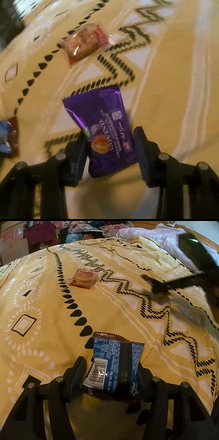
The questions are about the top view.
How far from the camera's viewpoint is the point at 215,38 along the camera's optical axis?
142 millimetres

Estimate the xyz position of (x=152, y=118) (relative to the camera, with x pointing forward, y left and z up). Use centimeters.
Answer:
(12.7, -4.1, -0.9)

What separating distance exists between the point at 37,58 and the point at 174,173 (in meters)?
0.26

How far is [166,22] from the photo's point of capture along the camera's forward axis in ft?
0.58

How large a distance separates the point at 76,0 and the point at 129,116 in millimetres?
352

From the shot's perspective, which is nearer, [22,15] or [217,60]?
[217,60]

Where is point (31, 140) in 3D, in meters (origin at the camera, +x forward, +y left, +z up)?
(0.151, 0.098, -0.041)

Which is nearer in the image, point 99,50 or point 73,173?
point 73,173

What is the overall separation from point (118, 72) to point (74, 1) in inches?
11.67

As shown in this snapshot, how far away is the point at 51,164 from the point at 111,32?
0.20m

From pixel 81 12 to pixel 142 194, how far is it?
1.106 ft

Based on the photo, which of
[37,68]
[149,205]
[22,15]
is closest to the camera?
[149,205]

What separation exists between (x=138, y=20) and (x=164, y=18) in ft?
0.15

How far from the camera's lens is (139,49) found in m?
0.16

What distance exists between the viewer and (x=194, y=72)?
13.3cm

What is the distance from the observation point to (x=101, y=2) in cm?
24.4

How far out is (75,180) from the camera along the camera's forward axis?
0.215 ft

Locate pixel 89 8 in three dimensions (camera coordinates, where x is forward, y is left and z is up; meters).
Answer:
(0.243, 0.046, 0.224)

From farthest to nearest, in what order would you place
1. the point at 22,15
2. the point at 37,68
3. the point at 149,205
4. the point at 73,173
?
the point at 22,15
the point at 37,68
the point at 149,205
the point at 73,173

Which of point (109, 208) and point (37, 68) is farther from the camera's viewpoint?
point (37, 68)

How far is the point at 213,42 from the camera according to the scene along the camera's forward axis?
0.460ft

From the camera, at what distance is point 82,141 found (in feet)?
0.31

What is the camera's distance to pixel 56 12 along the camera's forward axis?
269mm
